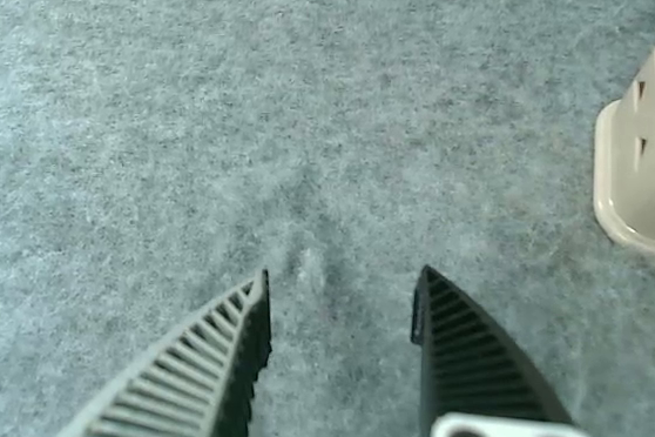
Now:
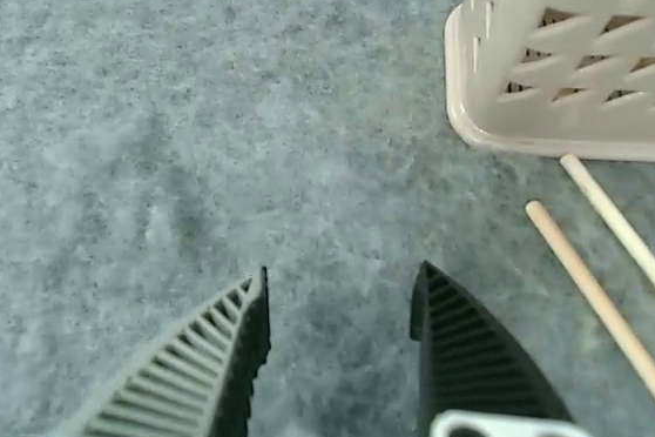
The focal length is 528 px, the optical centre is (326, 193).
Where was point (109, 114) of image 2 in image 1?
[267, 157]
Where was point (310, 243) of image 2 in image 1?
hidden
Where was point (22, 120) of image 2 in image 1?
[189, 150]
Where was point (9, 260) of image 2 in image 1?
[164, 275]
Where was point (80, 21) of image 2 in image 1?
[249, 69]
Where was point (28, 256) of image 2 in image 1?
[181, 275]
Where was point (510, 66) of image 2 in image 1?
out of view
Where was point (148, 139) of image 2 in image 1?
[300, 185]
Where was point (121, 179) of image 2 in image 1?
[276, 218]
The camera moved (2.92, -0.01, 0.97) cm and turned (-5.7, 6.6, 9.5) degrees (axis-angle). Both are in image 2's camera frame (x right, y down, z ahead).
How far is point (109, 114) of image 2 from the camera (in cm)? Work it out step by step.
Match in image 1: (267, 157)
Lens distortion: small
Without the rotation = (267, 157) rotated by (5.7, -6.6, -9.5) degrees = (194, 118)
Shift in x = 194 - 109 = 85 px
Pixels from centre = 194 - 326 = -132 px
Depth = (focal length * move right - pixels from centre * move ahead) / shift = (528 * 2.92 - (-132) * 0.97) / 85 = (1541.76 - (-128.04)) / 85 = 1669.8 / 85 = 19.6 cm
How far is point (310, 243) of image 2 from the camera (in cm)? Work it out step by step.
Match in image 1: hidden, so can't triangulate
Depth: about 17.8 cm
